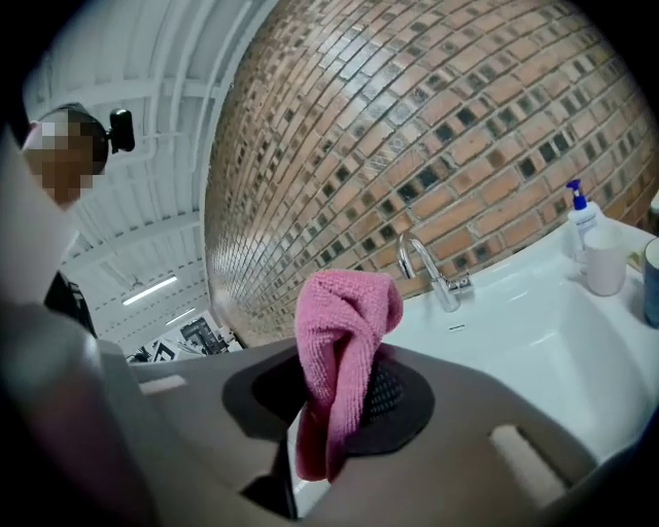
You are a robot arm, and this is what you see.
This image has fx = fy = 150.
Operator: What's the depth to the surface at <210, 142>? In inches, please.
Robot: 37.5 inches
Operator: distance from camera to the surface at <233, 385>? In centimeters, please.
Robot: 4.3 centimeters
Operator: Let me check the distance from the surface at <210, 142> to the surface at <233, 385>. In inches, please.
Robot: 68.8 inches
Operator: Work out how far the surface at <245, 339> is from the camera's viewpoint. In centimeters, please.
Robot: 282.1 centimeters
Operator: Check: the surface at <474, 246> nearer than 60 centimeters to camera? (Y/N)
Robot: Y
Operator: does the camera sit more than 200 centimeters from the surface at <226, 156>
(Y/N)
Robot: N
